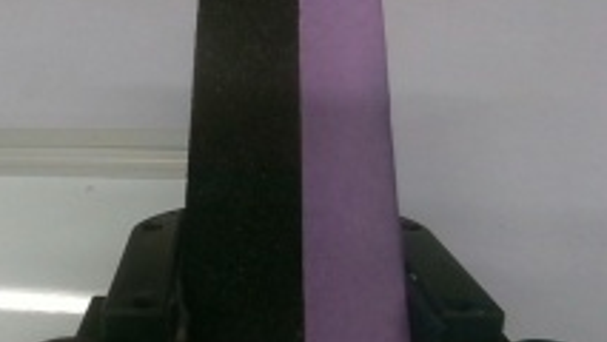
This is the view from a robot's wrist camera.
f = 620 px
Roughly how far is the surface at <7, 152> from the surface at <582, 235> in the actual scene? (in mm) 178 millimeters
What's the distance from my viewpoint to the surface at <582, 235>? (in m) 0.195 meters
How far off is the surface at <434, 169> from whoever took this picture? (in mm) 205 millimeters
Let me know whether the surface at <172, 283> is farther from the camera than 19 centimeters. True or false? False
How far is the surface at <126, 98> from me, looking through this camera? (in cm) 21.5 centimeters
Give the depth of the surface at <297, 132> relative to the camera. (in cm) 9.0 centimeters
